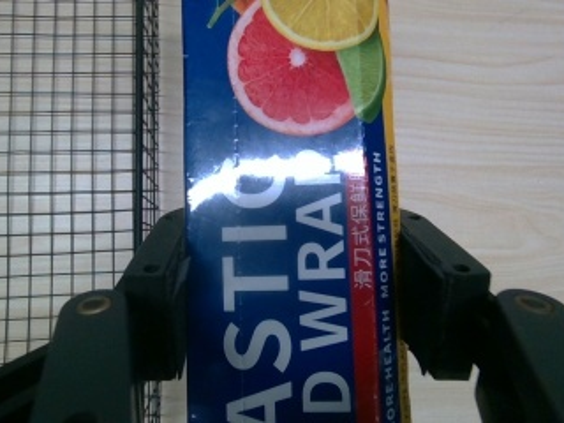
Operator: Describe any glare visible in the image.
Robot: Bright glare across the box's middle.
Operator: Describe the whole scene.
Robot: A blue box of plastic food wrap, printed with citrus fruit slices and white lettering, sits between two black gripper fingers. A black wire mesh basket or rack is on the left, and the surface underneath is pale with a wood-like grain.
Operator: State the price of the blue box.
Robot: Can't tell from the photo.
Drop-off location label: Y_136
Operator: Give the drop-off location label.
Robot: The drop-off location label is Y_136.
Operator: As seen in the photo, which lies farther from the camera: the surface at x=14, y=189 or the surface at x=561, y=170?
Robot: the surface at x=561, y=170
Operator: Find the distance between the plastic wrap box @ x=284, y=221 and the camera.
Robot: 7.6 cm
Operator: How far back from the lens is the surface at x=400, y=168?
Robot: 27.5 cm
